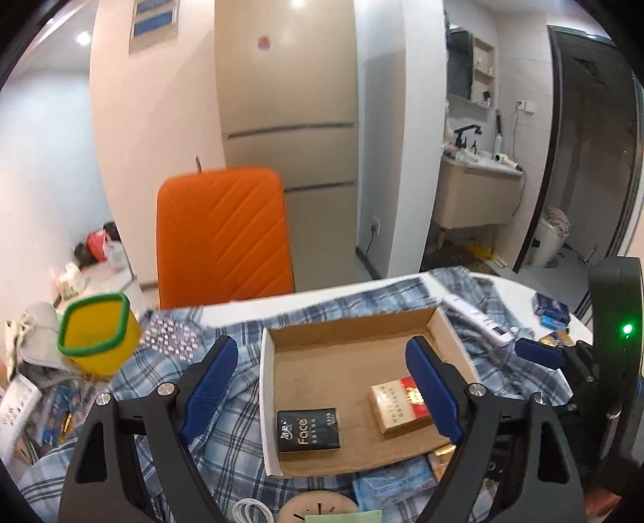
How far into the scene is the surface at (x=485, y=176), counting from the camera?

approx. 116.0 cm

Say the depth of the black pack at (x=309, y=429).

approx. 21.5 cm

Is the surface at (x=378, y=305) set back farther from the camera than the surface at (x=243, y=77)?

no

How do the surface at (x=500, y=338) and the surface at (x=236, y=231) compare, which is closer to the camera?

the surface at (x=500, y=338)

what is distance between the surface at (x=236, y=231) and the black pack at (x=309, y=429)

approx. 43.4 cm

